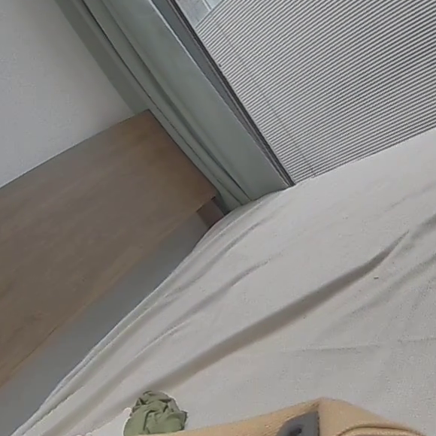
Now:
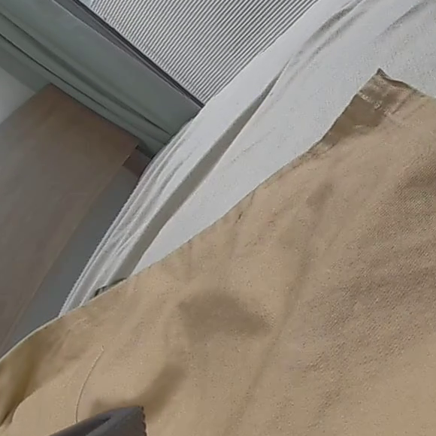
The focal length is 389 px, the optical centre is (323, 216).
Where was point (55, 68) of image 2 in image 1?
[157, 100]
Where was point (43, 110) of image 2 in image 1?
[135, 135]
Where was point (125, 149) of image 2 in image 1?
[201, 197]
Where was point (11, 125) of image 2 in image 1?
[100, 141]
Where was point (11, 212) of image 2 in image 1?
[75, 231]
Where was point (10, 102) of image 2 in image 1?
[106, 117]
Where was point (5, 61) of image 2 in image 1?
[112, 73]
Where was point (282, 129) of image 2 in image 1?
[386, 358]
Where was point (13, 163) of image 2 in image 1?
[91, 182]
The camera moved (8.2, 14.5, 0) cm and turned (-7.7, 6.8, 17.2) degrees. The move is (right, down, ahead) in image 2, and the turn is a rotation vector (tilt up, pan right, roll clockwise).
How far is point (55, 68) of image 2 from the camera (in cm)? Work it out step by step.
In image 1: (157, 100)
Lens distortion: too large to triangulate
Estimated depth: about 105.7 cm
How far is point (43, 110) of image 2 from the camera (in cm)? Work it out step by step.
In image 1: (135, 135)
Lens distortion: too large to triangulate
Estimated depth: about 107.6 cm
